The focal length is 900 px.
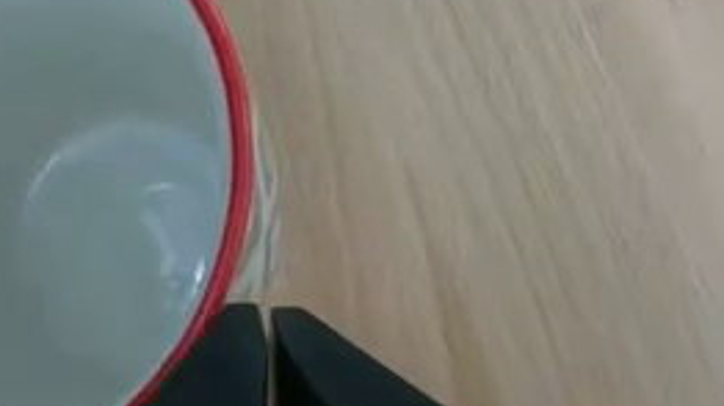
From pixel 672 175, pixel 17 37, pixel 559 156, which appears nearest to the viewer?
pixel 17 37

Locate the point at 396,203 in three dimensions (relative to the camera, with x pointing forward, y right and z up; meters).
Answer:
(0.212, 0.007, 0.000)

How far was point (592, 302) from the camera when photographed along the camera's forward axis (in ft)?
0.682

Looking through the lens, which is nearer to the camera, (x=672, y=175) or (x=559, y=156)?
(x=559, y=156)

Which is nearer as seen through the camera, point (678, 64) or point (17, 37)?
point (17, 37)

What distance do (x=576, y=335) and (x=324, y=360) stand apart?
129 millimetres

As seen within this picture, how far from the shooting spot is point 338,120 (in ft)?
0.706

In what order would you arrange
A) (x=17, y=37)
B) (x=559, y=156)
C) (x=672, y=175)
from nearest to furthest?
(x=17, y=37) → (x=559, y=156) → (x=672, y=175)

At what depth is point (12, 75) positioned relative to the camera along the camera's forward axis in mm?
141

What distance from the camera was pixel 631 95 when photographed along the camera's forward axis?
36.4 cm

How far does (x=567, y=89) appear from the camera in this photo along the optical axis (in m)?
0.215

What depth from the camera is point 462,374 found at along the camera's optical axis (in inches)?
8.13

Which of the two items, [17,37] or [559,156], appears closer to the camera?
[17,37]

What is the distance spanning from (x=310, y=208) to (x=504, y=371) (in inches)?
2.20

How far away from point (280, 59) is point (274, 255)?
0.156 feet

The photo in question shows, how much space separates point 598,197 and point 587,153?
10 millimetres

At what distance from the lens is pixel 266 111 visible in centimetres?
21.6

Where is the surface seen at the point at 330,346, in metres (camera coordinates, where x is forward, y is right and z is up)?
(0.094, -0.004, -0.015)

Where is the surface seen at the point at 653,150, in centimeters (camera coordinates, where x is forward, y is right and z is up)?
(36.1, 10.6, 2.0)

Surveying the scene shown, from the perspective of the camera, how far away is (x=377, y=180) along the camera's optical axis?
21.3 cm

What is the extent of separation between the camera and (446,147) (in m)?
0.214

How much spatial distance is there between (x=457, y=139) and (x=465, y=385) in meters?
0.055

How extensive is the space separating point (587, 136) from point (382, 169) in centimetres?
4.6
